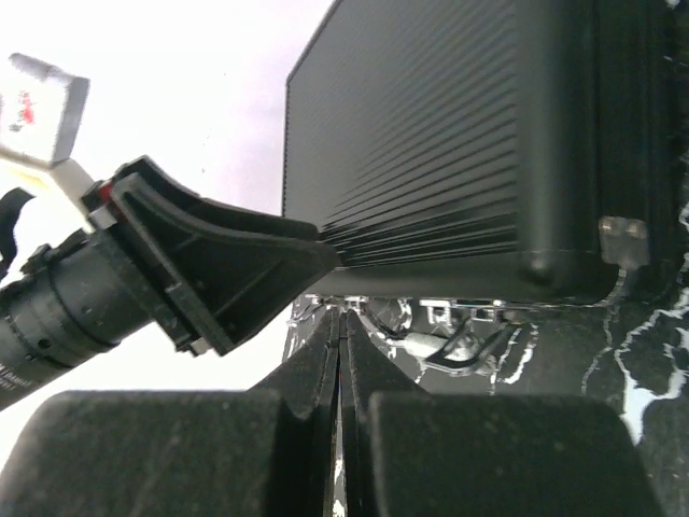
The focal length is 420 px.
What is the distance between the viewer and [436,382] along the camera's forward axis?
265 millimetres

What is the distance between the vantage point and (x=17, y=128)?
178 mm

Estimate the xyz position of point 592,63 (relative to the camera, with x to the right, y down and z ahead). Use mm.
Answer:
(75, -60, 126)

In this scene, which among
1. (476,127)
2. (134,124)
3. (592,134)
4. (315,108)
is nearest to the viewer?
(592,134)

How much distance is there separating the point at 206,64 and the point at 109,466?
497 millimetres

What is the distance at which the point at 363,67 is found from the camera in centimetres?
24.0

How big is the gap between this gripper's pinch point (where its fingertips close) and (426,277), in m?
0.044

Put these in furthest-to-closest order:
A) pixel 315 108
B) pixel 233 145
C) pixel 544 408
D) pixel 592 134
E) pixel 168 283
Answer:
pixel 233 145 → pixel 315 108 → pixel 168 283 → pixel 592 134 → pixel 544 408

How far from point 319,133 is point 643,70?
0.206m

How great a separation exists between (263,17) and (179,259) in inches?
14.03

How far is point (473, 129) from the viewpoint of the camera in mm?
150

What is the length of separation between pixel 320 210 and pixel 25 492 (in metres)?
0.269

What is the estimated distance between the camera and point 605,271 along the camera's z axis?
122 mm

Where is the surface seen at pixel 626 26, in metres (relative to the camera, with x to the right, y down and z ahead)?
(0.089, -0.075, 0.132)

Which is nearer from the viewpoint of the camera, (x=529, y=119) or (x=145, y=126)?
(x=529, y=119)

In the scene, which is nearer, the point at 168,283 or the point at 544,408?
the point at 544,408

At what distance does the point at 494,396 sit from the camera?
3.3 centimetres

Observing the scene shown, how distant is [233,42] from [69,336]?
363 mm

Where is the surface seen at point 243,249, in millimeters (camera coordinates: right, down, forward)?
(-52, -7, 219)

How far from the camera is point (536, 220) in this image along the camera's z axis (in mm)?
123

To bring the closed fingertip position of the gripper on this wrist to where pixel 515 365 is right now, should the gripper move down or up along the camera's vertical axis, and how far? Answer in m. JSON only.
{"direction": "down", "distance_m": 0.031}

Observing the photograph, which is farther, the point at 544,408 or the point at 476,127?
the point at 476,127

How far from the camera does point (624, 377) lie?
0.158 metres

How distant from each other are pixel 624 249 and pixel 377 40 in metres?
0.166

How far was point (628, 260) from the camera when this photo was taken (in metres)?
0.126

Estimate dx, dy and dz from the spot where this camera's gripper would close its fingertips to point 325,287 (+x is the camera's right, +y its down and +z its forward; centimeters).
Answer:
(-1.1, -0.4, 12.9)

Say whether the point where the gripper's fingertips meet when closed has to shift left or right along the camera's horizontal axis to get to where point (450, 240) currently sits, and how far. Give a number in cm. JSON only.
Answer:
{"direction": "right", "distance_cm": 4.1}
